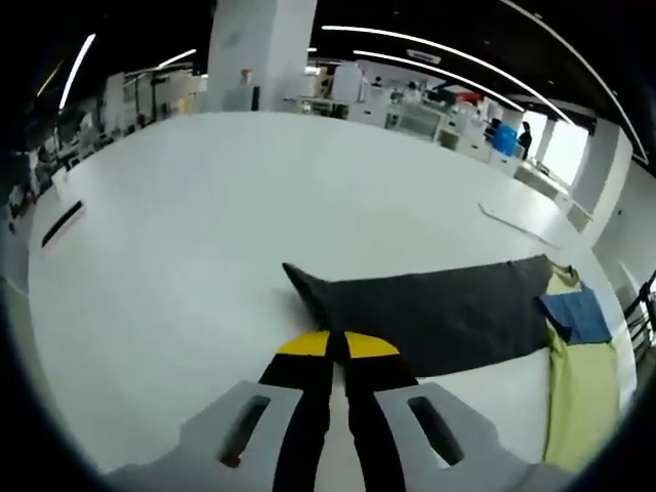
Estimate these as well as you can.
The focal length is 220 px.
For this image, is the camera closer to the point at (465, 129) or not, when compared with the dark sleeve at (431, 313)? no
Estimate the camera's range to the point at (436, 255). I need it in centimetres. 25.5 cm
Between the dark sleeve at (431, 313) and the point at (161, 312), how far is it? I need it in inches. 10.0 in
